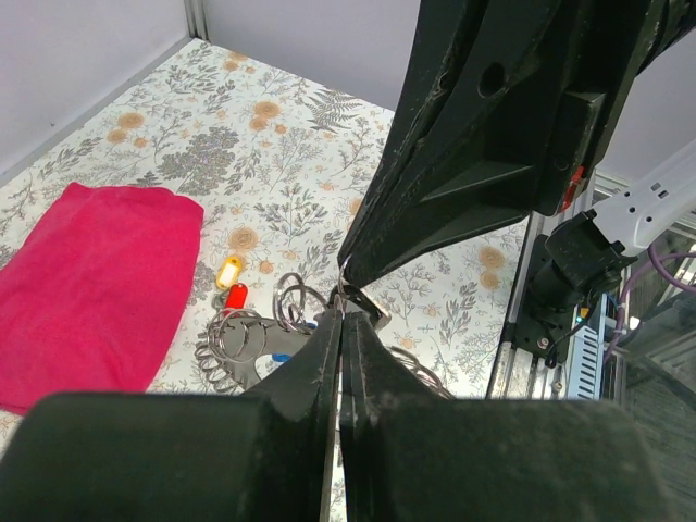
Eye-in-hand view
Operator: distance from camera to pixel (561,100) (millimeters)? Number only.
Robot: 136
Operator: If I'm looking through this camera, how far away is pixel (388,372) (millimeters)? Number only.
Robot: 89
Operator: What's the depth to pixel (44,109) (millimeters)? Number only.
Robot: 631
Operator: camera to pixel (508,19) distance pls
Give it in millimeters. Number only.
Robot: 116
